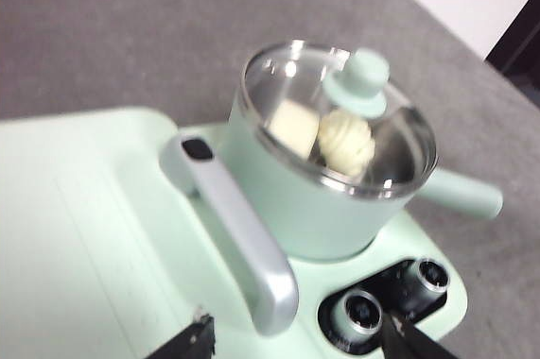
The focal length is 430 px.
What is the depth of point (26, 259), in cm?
22.9
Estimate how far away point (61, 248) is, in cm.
23.9
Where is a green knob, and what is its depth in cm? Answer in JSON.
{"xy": [358, 81], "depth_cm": 29.0}
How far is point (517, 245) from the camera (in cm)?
54.4
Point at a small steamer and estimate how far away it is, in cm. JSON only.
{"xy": [321, 178], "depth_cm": 26.5}
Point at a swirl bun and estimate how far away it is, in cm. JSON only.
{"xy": [348, 141], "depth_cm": 32.5}
